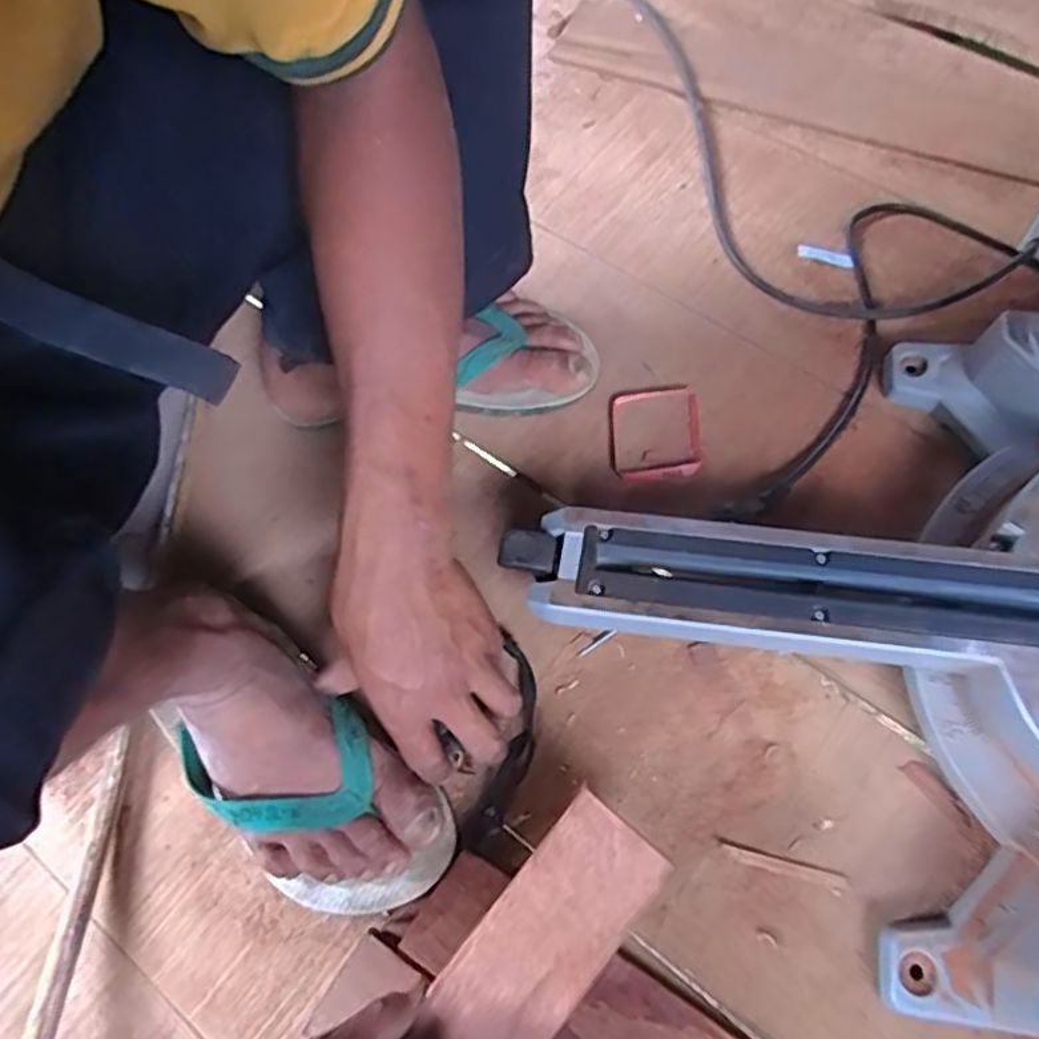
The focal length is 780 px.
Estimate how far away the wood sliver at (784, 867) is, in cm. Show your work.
Edges: (718, 846), (849, 886)
Physical span ≈ 8.2 cm
Span in pixels = √((849 - 718)² + (886 - 846)²) = 137 px
Distance = focal length × physical span / span in pixels = 780 × 8.2 / 137 = 46.7 cm
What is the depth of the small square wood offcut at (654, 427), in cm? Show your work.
Edges: (654, 388), (654, 481)
Physical span ≈ 6.9 cm
Span in pixels = 481 - 388 = 93 px
Distance = focal length × physical span / span in pixels = 780 × 6.9 / 93 = 57.9 cm
